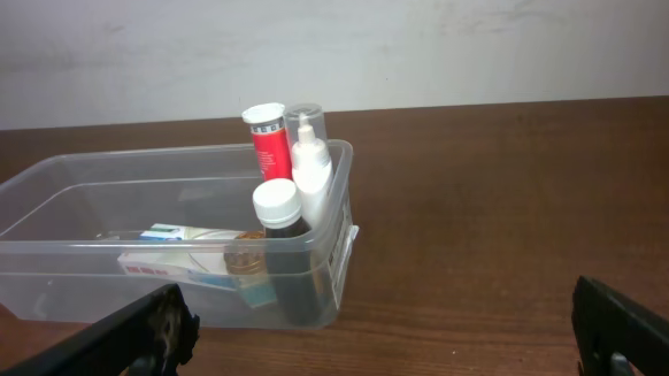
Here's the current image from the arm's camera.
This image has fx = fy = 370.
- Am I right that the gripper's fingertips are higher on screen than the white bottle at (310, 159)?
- No
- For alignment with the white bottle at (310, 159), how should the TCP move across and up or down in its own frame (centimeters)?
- 4.3 centimeters to the left; 4.4 centimeters down
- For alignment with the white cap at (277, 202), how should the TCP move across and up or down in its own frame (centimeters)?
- 6.4 centimeters to the left; 6.3 centimeters down
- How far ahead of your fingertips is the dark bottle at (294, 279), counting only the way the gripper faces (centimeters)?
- 13.3 centimeters
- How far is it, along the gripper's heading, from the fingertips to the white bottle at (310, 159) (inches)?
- 7.7 inches
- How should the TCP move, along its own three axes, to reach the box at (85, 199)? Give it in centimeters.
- 30.7 centimeters to the left; 12.8 centimeters down; 27.9 centimeters forward
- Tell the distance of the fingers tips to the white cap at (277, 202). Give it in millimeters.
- 185 millimeters
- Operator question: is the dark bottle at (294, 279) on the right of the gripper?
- No
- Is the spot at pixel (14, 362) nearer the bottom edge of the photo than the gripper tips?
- Yes
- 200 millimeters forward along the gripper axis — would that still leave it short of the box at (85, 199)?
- Yes
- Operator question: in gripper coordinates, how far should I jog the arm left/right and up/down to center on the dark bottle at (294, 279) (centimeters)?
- 5.0 centimeters to the left; 10.9 centimeters down
